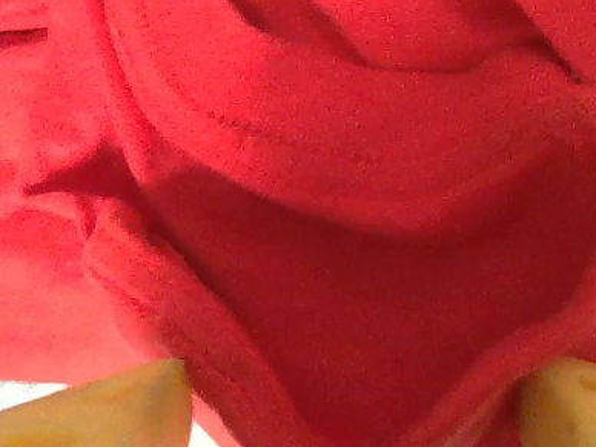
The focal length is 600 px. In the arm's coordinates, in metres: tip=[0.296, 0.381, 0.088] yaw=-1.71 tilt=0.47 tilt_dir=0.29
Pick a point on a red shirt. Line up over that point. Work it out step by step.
Red shirt: at (360, 102)
Spot straight below the gripper: (373, 350)
Gap right in the picture: about -0.002 m
Gap up in the picture: about 0.046 m
Picture right, in the arm's axes = (cos(yaw), sin(yaw)) = (cos(-1.71), sin(-1.71)) = (-0.139, -0.990)
Picture up, in the arm's axes = (-sin(yaw), cos(yaw)) = (0.990, -0.139)
Move = gap right * picture right + gap up * picture up = -0.002 * (-0.139, -0.990) + 0.046 * (0.990, -0.139) = (0.046, -0.004) m
New position = tip + move = (0.296, 0.381) + (0.046, -0.004) = (0.342, 0.377) m
Length of the move = sqrt(0.046^2 + (-0.004)^2) = 0.046 m
Lined up before the move (within 0.02 m)? 0.046 >= 0.02, so no
